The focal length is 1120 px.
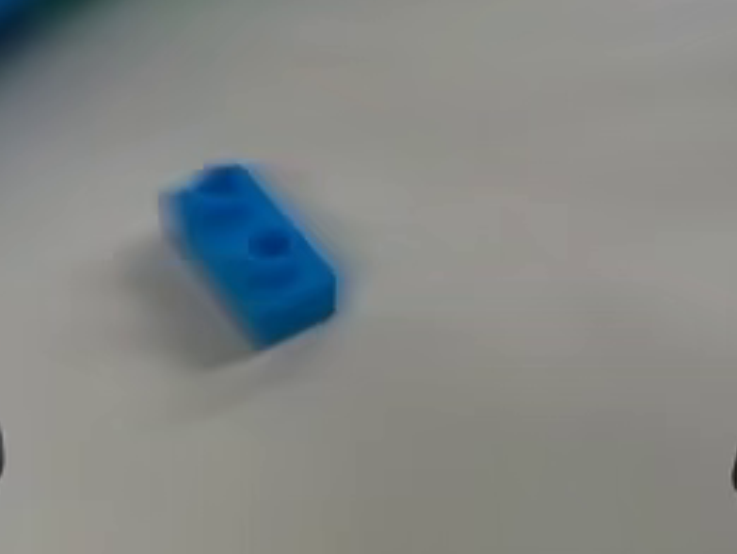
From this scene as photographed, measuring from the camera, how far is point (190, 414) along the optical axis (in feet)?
0.550

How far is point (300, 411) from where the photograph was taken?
168 mm

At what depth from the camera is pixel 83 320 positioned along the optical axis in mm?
181

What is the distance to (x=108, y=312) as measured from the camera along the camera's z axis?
0.183m

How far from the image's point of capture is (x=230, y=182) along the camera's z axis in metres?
0.191
